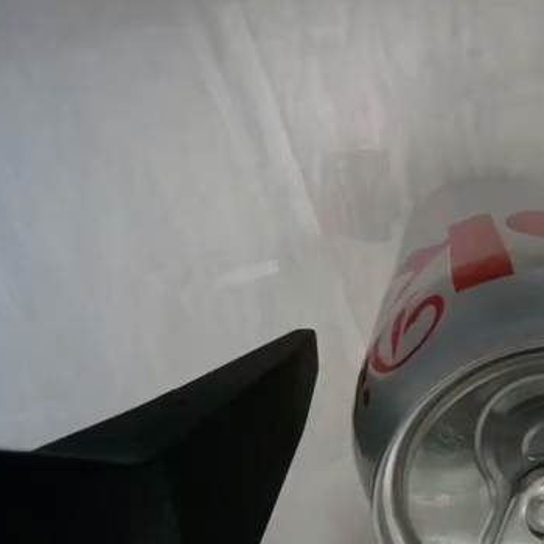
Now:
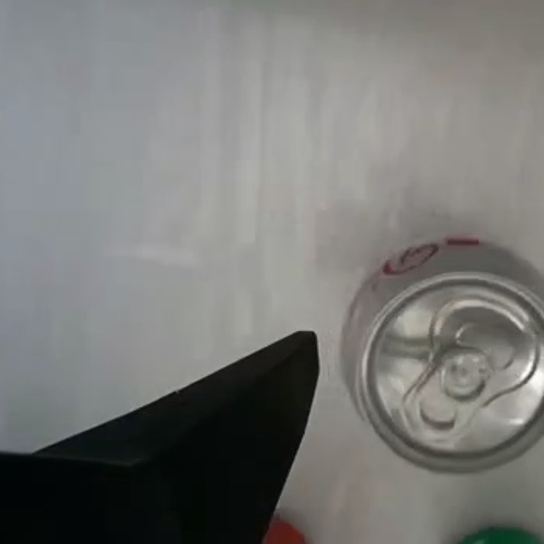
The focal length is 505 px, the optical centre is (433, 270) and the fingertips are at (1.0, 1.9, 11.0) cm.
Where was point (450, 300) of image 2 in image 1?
[494, 392]
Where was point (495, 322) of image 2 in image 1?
out of view
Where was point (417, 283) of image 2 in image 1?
[423, 398]
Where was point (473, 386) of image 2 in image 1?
out of view
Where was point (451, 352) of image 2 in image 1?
[525, 480]
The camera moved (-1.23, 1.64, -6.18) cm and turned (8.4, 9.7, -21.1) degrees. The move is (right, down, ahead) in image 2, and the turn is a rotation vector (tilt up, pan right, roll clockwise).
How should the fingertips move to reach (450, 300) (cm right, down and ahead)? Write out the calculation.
Match in image 1: (494, 392)
Lens distortion: small
Corrected for the turn = (494, 392) rotated by (-8.4, -9.7, 21.1) degrees = (346, 471)
Parallax in y = 471 - 300 = 171 px
Pixels from centre = 471 - 270 = 201 px
Depth = (focal length · move down - pixels from centre · move ahead) / parallax = (505 · 1.64 - 201 · (-6.18)) / 171 = (828.2 - (-1242.18)) / 171 = 2070.38 / 171 = 12.1 cm
Right of the camera = (x - centre x) · depth / focal length = (450 - 433) · 12.1 / 505 = 0.4 cm
Down from the camera = (y - centre y) · depth / focal length = (300 - 270) · 12.1 / 505 = 0.7 cm
Offset = (right, down, depth) - fingertips = (0.4, 0.7, 12.1) - (1.0, 1.9, 11.0) = (-0.6, -1.2, 1.1) cm
Between the fingers? maybe
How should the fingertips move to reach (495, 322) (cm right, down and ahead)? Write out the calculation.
Match in image 1: out of view, so can't triangulate
Depth by eye ≈ 12.6 cm
Right of the camera = (x - centre x) · depth / focal length = (495 - 433) · 12.6 / 505 = 1.5 cm
Down from the camera = (y - centre y) · depth / focal length = (322 - 270) · 12.6 / 505 = 1.3 cm
Offset = (right, down, depth) - fingertips = (1.5, 1.3, 12.6) - (1.0, 1.9, 11.0) = (0.5, -0.6, 1.6) cm
Between the fingers? no
